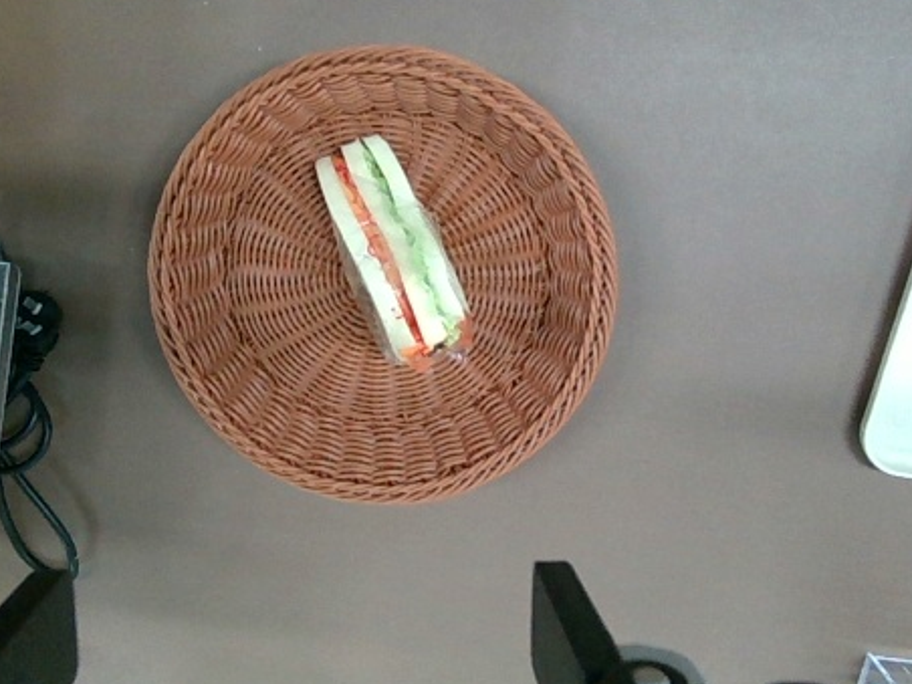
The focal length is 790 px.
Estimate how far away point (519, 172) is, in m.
0.507
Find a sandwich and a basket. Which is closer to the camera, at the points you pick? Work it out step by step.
Sandwich: pixel (394, 251), depth ≈ 44.4 cm
Basket: pixel (273, 354), depth ≈ 55.0 cm
Depths: 44.4 < 55.0
Closer: sandwich
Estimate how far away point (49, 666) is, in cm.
13.3
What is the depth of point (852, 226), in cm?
52.8
